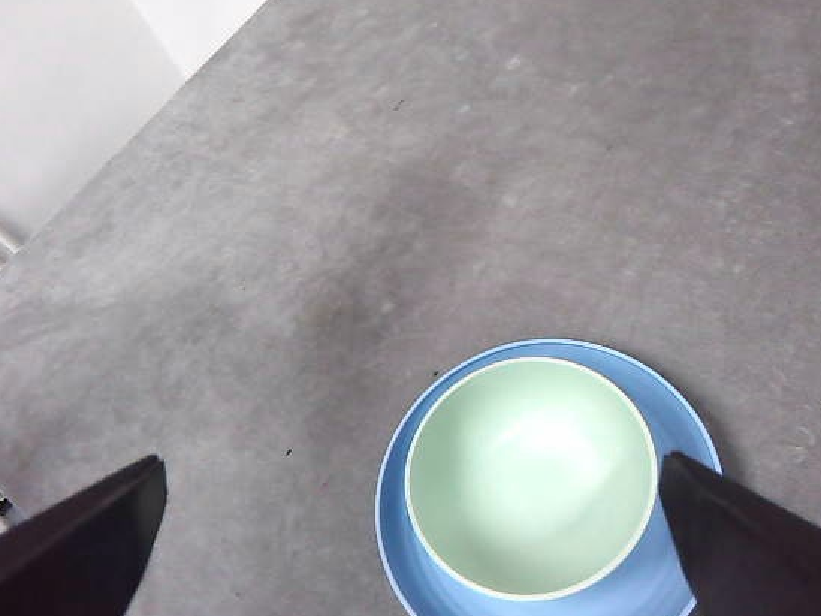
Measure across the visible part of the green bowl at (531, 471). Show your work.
Actual size ≈ 13.4 cm
Edge pixels: (531, 358), (531, 598)
Size in the image = 598 - 358 = 240 px
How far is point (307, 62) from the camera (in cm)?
79.1
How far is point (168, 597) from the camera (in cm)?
45.6
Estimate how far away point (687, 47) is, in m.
0.591
